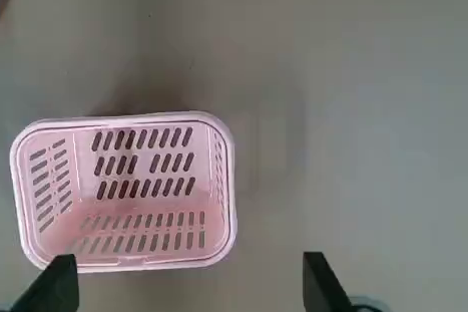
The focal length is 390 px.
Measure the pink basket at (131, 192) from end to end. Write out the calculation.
Physical span ~ 27.3 cm
Edge pixels: (15, 198), (233, 187)
Apparent span = sqrt((233 - 15)**2 + (198 - 187)**2) = 218 px
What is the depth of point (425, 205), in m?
0.642
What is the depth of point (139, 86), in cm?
61.1
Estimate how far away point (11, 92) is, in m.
0.612
